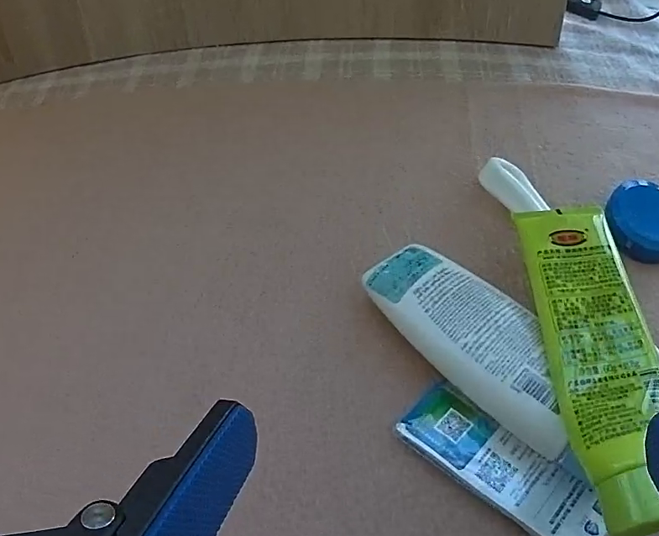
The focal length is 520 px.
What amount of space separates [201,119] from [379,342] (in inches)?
8.21

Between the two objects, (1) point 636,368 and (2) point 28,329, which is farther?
(2) point 28,329

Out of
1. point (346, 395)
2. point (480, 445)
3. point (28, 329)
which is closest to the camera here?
point (480, 445)

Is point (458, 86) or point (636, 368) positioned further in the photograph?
point (458, 86)

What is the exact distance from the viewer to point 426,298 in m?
0.23

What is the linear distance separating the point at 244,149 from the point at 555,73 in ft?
0.77

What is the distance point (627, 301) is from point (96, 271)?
28.3 cm

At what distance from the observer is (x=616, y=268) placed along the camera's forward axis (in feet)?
0.66

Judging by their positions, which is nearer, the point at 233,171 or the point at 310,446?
the point at 310,446

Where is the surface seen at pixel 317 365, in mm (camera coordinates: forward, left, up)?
(242, 6, -46)

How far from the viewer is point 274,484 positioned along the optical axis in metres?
0.21

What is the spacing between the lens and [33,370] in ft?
0.85

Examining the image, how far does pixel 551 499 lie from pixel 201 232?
22.9 centimetres

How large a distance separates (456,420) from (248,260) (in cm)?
13.8

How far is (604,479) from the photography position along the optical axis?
14.4 centimetres

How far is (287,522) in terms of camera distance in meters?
0.20

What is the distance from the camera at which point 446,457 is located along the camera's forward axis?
0.20 metres

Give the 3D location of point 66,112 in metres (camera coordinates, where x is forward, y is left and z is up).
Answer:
(0.379, 0.227, 0.123)

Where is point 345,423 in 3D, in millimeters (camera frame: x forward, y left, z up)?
(225, -5, -70)

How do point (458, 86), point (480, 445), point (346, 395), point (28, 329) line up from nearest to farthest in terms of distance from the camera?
point (480, 445) → point (346, 395) → point (28, 329) → point (458, 86)

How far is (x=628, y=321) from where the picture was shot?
0.18 m

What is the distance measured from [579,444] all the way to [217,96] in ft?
1.07

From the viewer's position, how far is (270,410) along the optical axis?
0.765 ft
